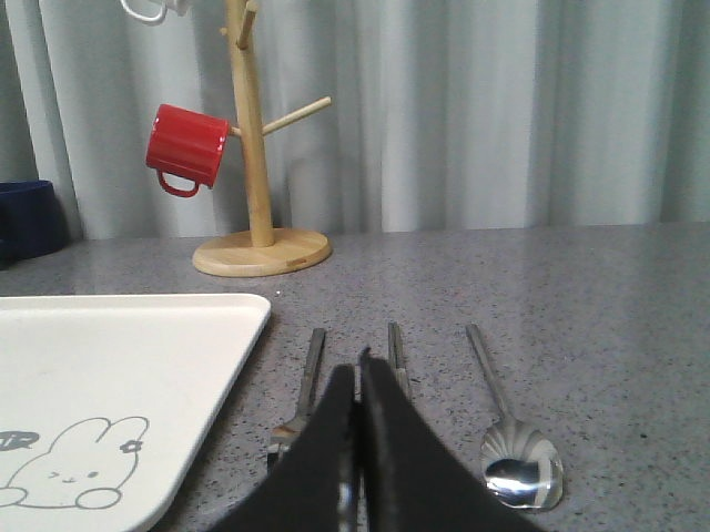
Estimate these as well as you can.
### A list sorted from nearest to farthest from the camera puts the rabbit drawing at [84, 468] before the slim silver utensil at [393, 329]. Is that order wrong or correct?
Correct

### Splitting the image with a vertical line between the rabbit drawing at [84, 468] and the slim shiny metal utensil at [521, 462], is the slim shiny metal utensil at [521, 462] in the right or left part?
Right

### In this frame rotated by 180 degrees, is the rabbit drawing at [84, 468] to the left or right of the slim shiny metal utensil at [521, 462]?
Right

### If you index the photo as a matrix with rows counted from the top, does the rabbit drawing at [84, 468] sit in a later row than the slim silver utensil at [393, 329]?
Yes

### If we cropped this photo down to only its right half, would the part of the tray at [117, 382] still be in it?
No

